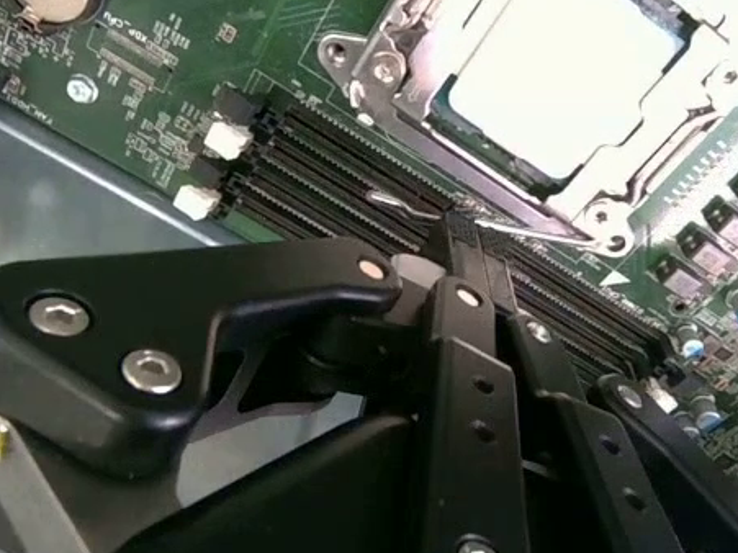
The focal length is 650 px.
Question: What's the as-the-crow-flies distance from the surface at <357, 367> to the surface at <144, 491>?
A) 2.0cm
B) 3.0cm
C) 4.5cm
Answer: C

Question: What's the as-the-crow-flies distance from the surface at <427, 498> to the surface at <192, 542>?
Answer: 2.4cm

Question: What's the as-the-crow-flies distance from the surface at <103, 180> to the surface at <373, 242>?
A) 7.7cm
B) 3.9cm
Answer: A

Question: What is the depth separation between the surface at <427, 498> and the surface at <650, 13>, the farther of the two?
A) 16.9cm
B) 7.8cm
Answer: B

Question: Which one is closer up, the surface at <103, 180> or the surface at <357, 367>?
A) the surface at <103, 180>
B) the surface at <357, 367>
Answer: B

